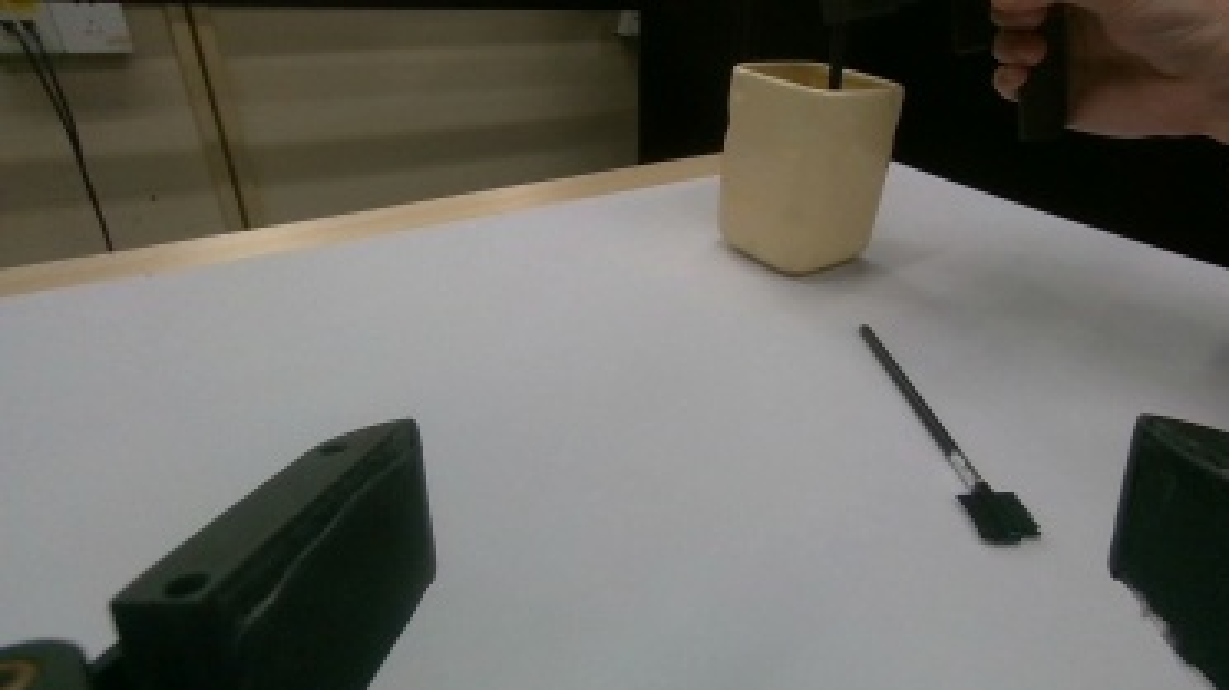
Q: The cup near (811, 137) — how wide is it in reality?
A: Around 9.8 centimetres.
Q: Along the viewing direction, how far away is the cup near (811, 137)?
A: Around 39.4 centimetres.
